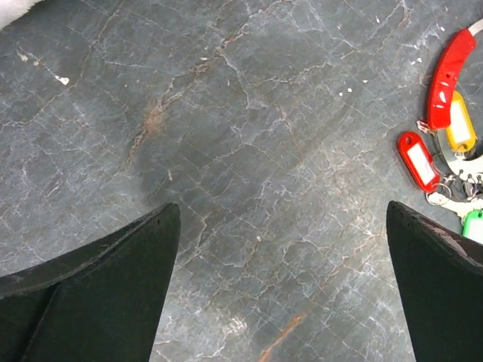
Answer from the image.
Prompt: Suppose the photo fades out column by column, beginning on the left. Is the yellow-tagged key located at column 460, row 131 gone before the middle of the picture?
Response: no

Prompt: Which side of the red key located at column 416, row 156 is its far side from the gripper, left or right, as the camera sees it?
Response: right

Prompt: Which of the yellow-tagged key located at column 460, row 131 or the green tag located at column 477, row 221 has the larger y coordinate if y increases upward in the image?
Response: the yellow-tagged key

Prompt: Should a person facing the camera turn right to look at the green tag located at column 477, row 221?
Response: no

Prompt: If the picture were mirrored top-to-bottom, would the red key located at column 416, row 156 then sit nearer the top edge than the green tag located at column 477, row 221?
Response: no

